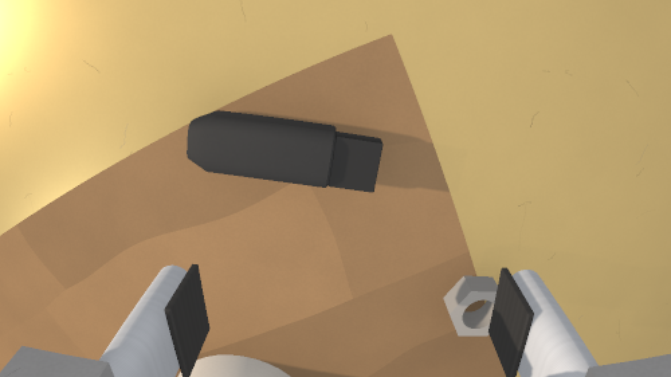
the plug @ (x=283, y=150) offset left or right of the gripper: left 1.7 cm
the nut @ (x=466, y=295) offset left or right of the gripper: right 3.8 cm
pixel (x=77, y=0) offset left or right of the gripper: left 8.4 cm
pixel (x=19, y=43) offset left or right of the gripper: left 11.0 cm
